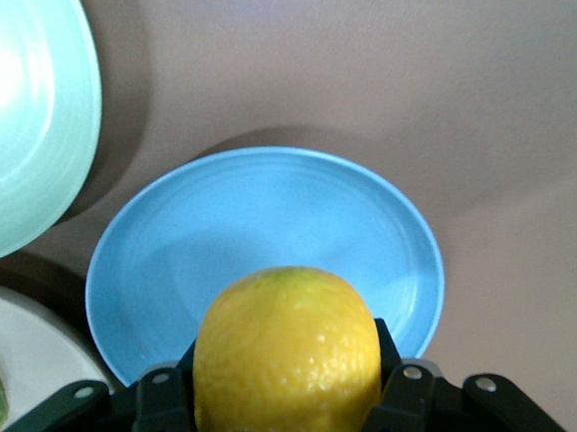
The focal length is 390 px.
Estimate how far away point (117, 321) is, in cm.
23.0
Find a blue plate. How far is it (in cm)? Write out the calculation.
Pixel: (235, 213)
Endpoints: (87, 275), (435, 242)
Size in pixels = sqrt((435 - 87)^2 + (275 - 242)^2) = 350 px
Physical size: about 19.3 cm
Distance from the camera = focal length * physical size / size in pixels = 390 * 19.3 / 350 = 21.5 cm
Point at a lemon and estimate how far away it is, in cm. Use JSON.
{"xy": [286, 361], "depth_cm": 11.0}
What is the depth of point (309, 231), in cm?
22.1
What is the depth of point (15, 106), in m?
0.183
